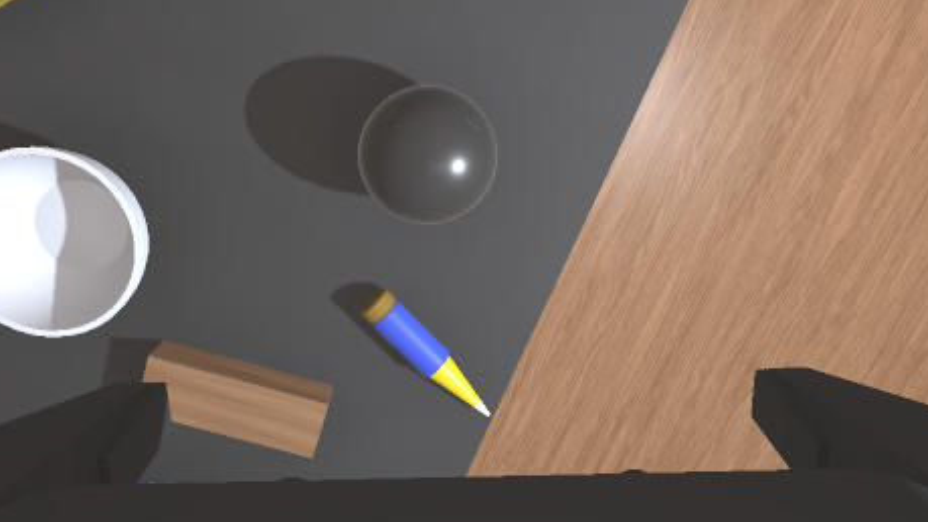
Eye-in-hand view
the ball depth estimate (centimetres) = 27.1
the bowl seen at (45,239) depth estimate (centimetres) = 33.5
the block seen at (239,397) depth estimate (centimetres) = 33.7
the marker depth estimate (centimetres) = 33.4
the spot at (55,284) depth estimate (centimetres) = 33.2
